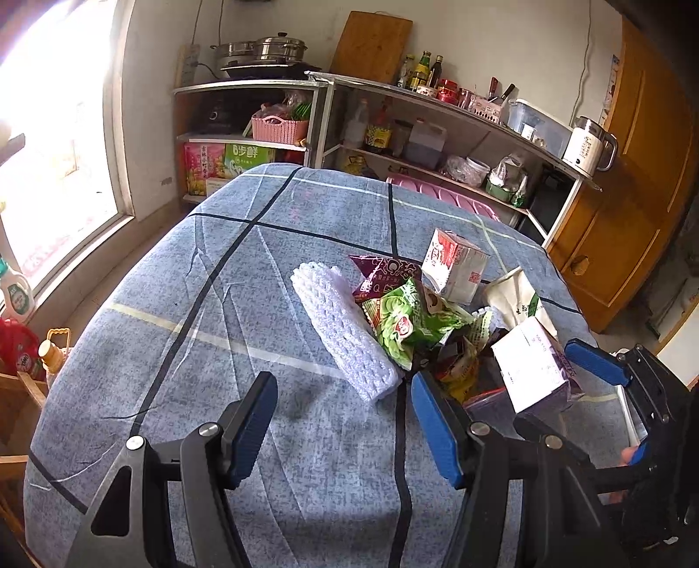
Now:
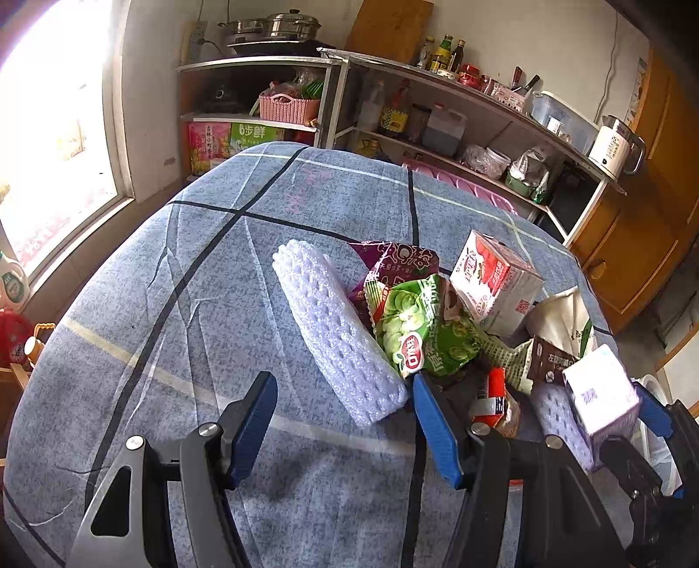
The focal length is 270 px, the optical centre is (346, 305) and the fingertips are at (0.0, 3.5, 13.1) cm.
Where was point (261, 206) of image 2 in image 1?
[268, 218]
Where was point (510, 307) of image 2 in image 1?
[463, 278]
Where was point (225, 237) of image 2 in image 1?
[244, 241]
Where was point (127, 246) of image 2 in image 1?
[161, 248]
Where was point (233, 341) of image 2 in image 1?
[258, 310]
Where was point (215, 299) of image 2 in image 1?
[242, 283]
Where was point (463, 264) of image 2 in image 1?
[430, 255]
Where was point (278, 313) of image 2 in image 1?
[290, 291]
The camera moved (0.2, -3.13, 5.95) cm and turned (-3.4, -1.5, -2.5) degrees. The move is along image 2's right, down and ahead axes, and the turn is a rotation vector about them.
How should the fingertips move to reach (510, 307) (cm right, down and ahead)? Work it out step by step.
Match in image 1: (463, 278)
Lens distortion: large, but it mostly cancels out here
Corrected for the turn = (463, 278) rotated by (3.4, 1.5, 2.5) degrees = (474, 267)
Parallax in y = 267 - 307 = -40 px
Pixels from centre = 267 - 305 = -38 px
Depth = (focal length * move down - pixels from centre * move ahead) / parallax = (270 * (-3.13) - (-38) * 5.95) / (-40) = (-845.1 - (-226.1)) / (-40) = -619 / (-40) = 15.5 cm
Right of the camera ~ 10.8 cm
Down from the camera ~ 0.1 cm
From the fingertips = (right, down, depth) - fingertips = (10.8, 0.1, 15.5) - (0.0, 3.5, 13.1) = (10.8, -3.4, 2.4) cm
Between the fingers? no
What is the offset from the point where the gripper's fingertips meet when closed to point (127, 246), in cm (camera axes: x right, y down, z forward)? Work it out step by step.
Match in image 1: (161, 248)
Lens distortion: too large to triangulate
Estimated depth ~ 16.8 cm
Right of the camera ~ -18.5 cm
Down from the camera ~ -5.0 cm
From the fingertips = (right, down, depth) - fingertips = (-18.5, -5.0, 16.8) - (0.0, 3.5, 13.1) = (-18.5, -8.5, 3.7) cm
Between the fingers? no
